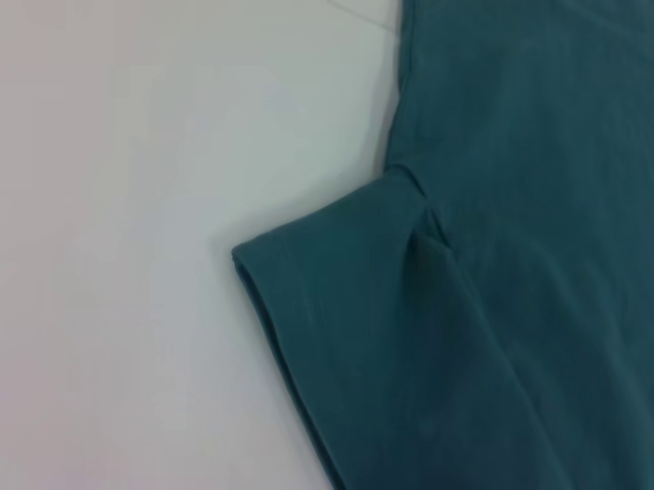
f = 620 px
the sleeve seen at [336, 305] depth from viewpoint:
21 centimeters
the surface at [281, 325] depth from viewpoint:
20 centimeters
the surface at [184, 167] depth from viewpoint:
21 centimeters
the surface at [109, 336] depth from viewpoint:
18 centimeters
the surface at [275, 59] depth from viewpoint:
25 centimeters
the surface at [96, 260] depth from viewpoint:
19 centimeters
